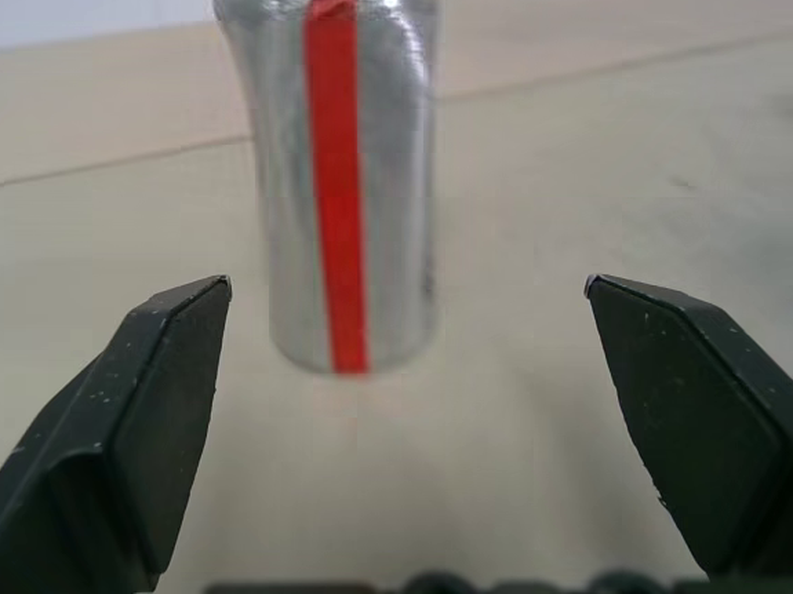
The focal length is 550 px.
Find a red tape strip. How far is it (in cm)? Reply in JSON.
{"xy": [331, 22], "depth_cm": 11.0}
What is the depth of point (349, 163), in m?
0.13
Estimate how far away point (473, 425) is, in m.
0.14
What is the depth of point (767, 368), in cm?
6.7
